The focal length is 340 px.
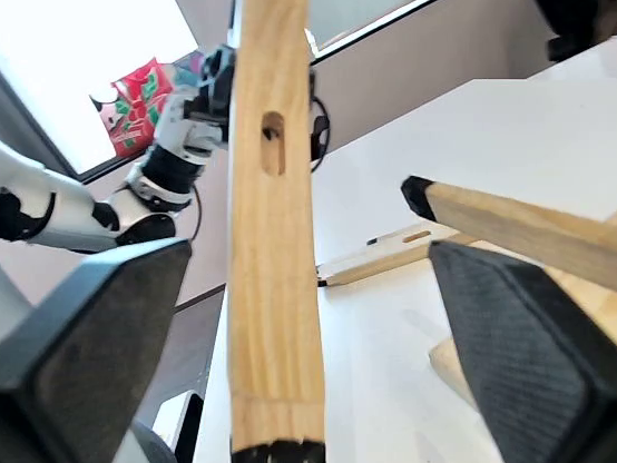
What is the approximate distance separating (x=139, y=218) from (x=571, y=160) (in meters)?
0.523

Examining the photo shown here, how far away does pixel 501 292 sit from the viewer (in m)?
0.068

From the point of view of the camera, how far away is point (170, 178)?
15.96 inches

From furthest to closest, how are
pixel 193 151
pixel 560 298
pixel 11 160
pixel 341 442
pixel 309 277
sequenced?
pixel 193 151
pixel 11 160
pixel 341 442
pixel 309 277
pixel 560 298

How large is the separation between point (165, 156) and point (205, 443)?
30.3cm

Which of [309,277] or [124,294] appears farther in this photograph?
[309,277]

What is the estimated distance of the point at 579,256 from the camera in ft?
0.311

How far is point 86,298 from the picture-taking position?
0.057m

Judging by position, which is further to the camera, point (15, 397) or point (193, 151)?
point (193, 151)

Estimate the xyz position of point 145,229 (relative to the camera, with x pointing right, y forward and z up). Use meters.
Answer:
(-0.204, 0.418, 0.002)

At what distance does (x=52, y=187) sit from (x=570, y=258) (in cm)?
42.5

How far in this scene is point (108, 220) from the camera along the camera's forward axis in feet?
1.306

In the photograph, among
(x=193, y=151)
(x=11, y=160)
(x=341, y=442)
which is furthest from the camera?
(x=193, y=151)

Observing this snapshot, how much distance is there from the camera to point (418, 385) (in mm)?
251

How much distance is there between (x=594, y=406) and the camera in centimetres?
4.8

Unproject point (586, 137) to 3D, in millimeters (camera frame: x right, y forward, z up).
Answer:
(351, 438, 119)

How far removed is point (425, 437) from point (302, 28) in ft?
0.801

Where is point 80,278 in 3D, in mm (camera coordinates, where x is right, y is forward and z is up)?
(-44, 64, -9)

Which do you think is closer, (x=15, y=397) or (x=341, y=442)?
(x=15, y=397)

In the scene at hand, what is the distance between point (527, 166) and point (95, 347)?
19.87 inches

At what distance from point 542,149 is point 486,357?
1.598ft

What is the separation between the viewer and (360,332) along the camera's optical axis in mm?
322

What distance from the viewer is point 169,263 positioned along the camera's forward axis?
0.278ft
